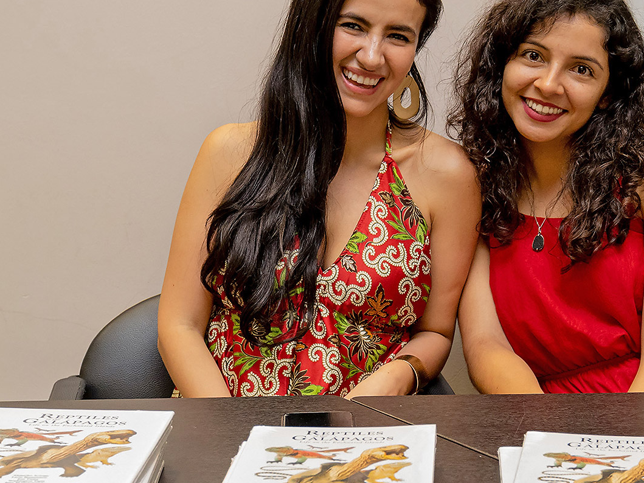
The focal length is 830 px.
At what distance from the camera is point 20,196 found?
7.77 feet

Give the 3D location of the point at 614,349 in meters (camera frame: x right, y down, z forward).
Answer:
(0.64, 0.24, 1.82)

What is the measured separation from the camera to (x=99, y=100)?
7.59 ft

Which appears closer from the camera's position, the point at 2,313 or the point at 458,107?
the point at 458,107

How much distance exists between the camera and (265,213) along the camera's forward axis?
5.91ft

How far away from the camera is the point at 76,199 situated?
2.37 metres

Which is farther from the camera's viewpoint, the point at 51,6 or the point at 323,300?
the point at 51,6

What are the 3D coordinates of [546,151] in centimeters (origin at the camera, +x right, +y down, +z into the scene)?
(51, -21, 191)

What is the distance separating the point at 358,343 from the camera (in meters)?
1.83

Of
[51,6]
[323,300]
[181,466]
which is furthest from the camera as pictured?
[51,6]

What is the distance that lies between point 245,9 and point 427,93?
55cm

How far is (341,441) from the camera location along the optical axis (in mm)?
1026

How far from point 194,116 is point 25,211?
1.83 feet

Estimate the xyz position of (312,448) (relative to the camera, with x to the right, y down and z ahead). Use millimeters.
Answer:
(-11, 251, 1008)

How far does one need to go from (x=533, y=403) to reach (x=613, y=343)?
0.61m

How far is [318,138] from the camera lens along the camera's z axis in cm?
185

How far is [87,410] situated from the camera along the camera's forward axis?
47.0 inches

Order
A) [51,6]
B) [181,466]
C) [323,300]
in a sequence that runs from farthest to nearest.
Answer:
[51,6], [323,300], [181,466]

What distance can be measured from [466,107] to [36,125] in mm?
1194

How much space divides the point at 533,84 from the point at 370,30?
14.5 inches

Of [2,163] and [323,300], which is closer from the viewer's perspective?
[323,300]

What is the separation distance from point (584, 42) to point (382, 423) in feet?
3.22

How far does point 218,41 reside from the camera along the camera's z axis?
7.54 ft
